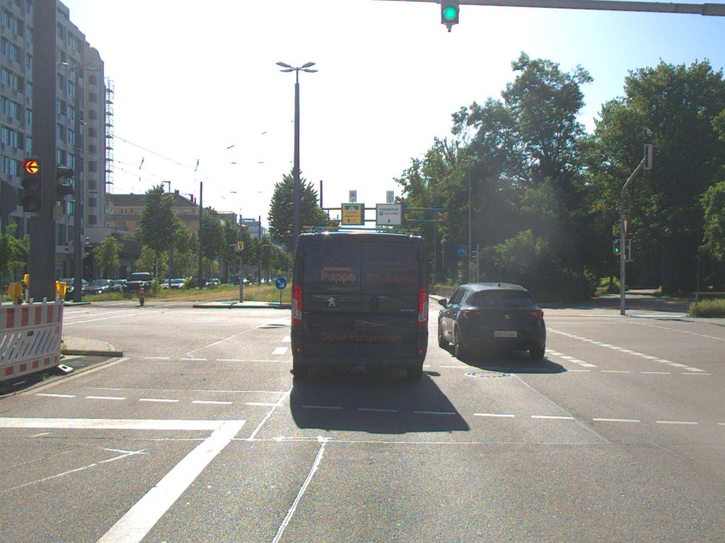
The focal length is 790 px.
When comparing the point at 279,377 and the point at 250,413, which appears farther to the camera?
the point at 279,377

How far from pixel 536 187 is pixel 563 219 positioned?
394 inches

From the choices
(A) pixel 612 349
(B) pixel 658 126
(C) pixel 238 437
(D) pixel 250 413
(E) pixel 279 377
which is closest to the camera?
(C) pixel 238 437

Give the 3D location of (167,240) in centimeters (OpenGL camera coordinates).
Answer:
(-1424, 221, -5829)

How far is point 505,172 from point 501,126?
4097mm

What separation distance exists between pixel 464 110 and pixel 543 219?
18.2 m

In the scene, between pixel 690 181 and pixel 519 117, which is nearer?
pixel 690 181

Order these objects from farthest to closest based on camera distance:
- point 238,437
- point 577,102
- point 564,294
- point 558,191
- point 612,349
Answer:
point 577,102 > point 558,191 > point 564,294 > point 612,349 > point 238,437

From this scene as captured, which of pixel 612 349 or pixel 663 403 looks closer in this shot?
pixel 663 403

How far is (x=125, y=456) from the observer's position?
6.91 m

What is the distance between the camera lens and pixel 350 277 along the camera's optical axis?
11.3m

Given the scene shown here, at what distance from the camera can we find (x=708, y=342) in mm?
18917

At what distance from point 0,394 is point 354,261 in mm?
4858

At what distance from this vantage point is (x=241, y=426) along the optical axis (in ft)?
27.6

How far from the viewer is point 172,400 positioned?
998 cm

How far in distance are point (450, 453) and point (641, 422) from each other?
2896 mm

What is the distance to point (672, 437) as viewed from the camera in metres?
7.99

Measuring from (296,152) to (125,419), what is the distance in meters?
35.0

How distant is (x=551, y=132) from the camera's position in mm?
60138

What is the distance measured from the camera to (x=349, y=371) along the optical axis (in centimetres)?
1123

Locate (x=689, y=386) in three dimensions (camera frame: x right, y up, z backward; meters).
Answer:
(4.88, -1.65, -11.64)

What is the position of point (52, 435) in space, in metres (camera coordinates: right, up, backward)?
(-3.08, -1.55, -7.95)

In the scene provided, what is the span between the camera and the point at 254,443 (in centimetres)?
769
